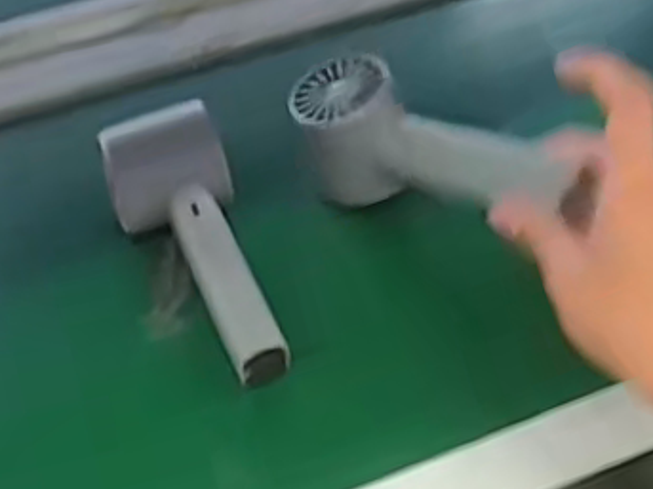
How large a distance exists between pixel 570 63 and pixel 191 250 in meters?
0.194

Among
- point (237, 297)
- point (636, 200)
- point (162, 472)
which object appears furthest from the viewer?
point (162, 472)

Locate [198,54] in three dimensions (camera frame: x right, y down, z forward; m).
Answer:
(-0.078, -0.117, 0.658)

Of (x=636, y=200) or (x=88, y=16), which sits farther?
(x=88, y=16)

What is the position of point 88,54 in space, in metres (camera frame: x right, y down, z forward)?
(-0.144, -0.115, 0.649)

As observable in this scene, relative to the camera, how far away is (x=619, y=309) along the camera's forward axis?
1.413ft

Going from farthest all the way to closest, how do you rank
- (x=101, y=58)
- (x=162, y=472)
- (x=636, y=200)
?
(x=162, y=472) > (x=101, y=58) > (x=636, y=200)

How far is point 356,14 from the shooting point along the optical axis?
69.0 centimetres

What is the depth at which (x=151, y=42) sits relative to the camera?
65.8 cm

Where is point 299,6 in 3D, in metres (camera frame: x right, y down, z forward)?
(-0.017, -0.151, 0.687)

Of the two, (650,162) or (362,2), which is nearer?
(650,162)

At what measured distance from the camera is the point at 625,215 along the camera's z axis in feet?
1.410

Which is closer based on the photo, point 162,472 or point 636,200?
point 636,200

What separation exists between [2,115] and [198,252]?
0.625 ft

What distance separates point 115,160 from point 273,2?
0.691ft

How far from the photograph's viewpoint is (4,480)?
0.738 metres

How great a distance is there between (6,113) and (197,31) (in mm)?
128

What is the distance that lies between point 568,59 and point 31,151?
0.403 m

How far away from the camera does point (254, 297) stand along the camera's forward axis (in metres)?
0.491

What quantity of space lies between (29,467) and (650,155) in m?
0.502

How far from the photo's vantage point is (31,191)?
2.365 ft

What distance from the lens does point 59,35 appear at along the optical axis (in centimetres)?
64.6

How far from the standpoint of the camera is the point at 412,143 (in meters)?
0.526
